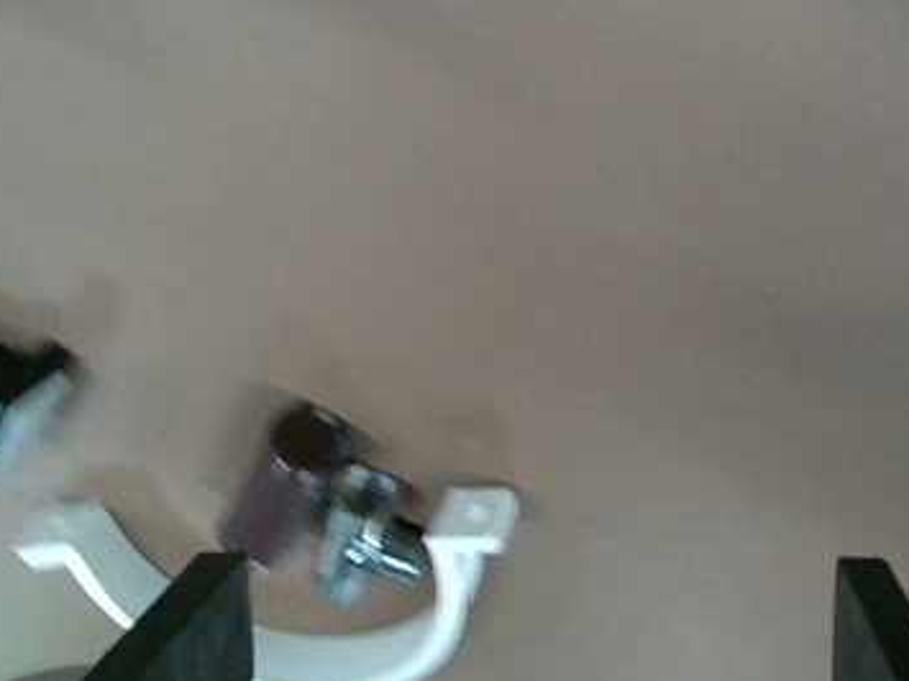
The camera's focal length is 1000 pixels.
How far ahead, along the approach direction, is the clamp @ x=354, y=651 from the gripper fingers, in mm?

232 mm

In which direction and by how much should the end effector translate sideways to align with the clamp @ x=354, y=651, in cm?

left 9.3 cm

